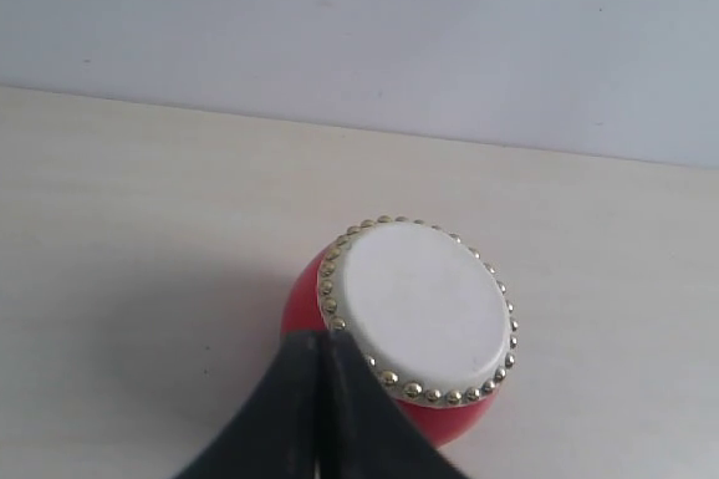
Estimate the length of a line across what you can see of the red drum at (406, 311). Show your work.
Actual size ≈ 12.6 cm
Edge pixels: (322, 250), (502, 381)
Size in pixels = sqrt((502 - 322)^2 + (381 - 250)^2) = 223 px
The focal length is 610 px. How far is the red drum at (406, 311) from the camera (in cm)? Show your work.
Distance = focal length * actual size / size in pixels = 610 * 12.6 / 223 = 34.5 cm
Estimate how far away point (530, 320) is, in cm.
51.6
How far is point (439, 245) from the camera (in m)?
0.388
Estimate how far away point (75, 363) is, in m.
0.384
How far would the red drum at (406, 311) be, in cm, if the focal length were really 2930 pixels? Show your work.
Distance = focal length * actual size / size in pixels = 2930 * 12.6 / 223 = 165.6 cm
